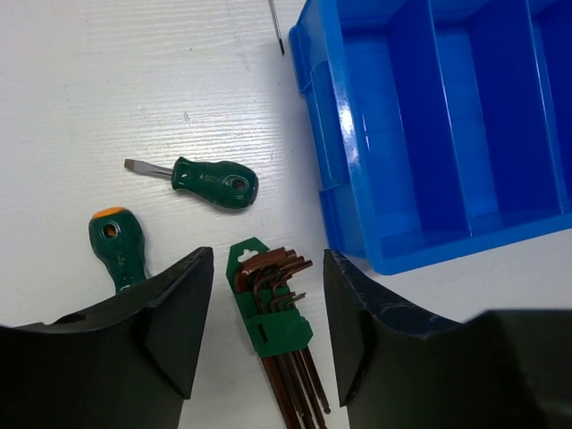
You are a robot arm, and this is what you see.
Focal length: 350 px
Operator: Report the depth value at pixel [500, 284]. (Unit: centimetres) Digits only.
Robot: 32.6
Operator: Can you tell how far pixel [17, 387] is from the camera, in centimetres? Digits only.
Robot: 4.5
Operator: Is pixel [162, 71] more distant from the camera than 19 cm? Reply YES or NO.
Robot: YES
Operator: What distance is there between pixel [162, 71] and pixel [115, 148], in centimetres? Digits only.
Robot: 6.8
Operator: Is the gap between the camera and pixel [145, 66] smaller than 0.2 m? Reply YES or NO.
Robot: NO
